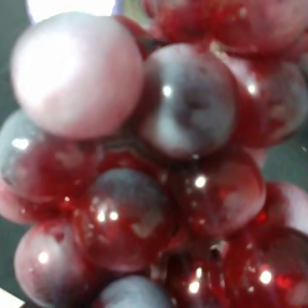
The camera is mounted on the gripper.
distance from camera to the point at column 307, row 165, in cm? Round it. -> Roughly 35 cm.
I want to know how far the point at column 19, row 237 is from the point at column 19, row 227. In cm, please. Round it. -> approx 1 cm
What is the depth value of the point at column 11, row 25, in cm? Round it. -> The camera is 40 cm from the point at column 11, row 25.
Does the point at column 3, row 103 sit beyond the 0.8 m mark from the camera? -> no
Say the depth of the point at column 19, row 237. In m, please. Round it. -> 0.41 m.
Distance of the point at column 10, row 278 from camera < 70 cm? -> yes
